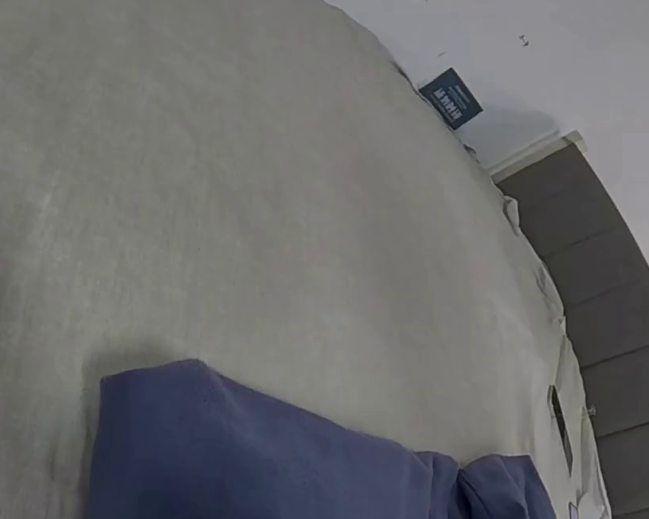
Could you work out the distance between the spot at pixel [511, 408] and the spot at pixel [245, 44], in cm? Approximately 44.4cm.
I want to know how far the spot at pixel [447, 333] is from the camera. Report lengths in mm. Approximately 385mm.
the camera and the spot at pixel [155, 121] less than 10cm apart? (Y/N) N.
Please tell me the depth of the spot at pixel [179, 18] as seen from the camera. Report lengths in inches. Approximately 11.1in.
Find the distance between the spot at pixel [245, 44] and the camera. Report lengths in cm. Approximately 34.1cm.
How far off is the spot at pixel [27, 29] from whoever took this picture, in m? Approximately 0.168m.
